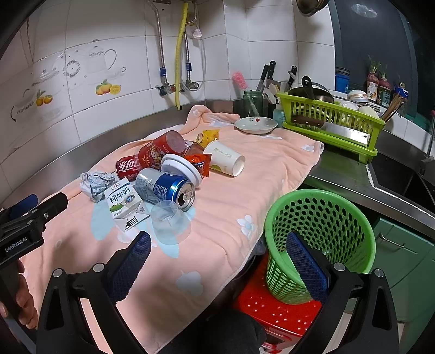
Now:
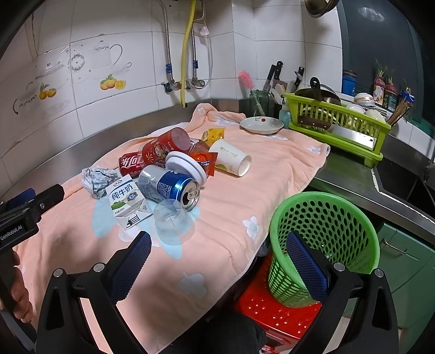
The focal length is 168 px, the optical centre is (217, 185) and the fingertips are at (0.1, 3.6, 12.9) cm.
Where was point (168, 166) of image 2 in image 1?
[164, 168]
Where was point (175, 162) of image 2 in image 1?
[170, 165]
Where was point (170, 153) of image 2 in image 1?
[166, 155]
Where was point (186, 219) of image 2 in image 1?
[182, 219]
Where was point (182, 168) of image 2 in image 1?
[177, 170]
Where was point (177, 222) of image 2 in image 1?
[174, 222]
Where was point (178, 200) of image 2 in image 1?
[174, 201]
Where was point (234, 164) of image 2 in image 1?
[228, 165]
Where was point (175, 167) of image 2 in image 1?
[171, 169]
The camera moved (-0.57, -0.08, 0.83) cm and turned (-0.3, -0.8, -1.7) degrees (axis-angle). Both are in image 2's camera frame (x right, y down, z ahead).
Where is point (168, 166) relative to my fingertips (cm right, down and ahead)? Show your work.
Match in image 1: (164, 168)
Lens distortion: small
Without the rotation = (164, 168) rotated by (0.3, 0.8, 1.7) degrees = (167, 166)
Parallax in x = 167 - 168 = -1 px, too small to triangulate
Depth by eye ≈ 30.8 cm
Right of the camera ≈ -9.2 cm
Down from the camera ≈ -3.6 cm
From the fingertips = (right, down, depth) - fingertips = (-9.2, -3.6, 30.8) - (0.1, 3.6, 12.9) = (-9.3, -7.2, 17.9) cm
Is that point where the fingertips would close? no
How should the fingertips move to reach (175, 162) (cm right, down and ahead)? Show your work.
Match in image 1: (170, 165)
Lens distortion: small
Without the rotation = (170, 165) rotated by (0.3, 0.8, 1.7) degrees = (173, 163)
Parallax in x = 173 - 175 = -2 px, too small to triangulate
Depth by eye ≈ 29.3 cm
Right of the camera ≈ -7.5 cm
Down from the camera ≈ -4.1 cm
From the fingertips = (right, down, depth) - fingertips = (-7.5, -4.1, 29.3) - (0.1, 3.6, 12.9) = (-7.6, -7.7, 16.4) cm
Is that point where the fingertips would close? no
